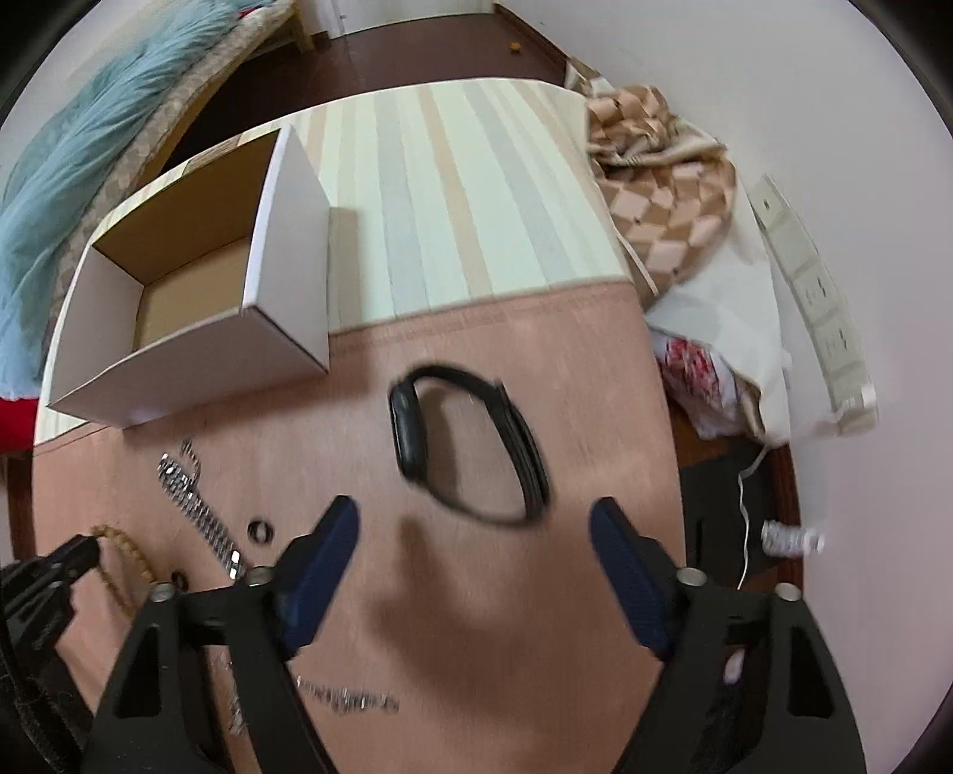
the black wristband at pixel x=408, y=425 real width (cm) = 6.6
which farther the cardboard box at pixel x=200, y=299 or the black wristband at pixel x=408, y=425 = cardboard box
